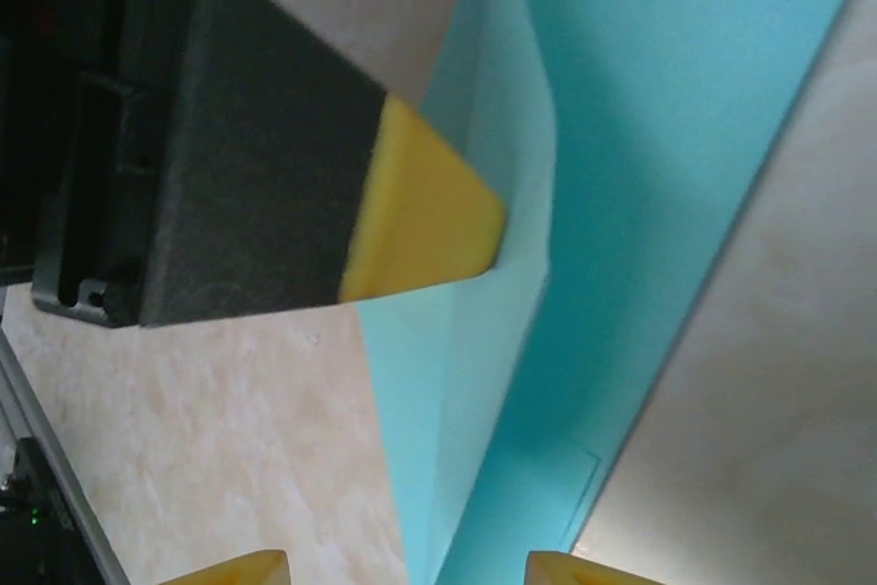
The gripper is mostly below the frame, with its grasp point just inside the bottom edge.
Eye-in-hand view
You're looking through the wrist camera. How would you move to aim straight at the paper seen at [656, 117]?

right 5.2cm; up 6.6cm

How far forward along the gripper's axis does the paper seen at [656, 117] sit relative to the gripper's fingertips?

about 6.2cm

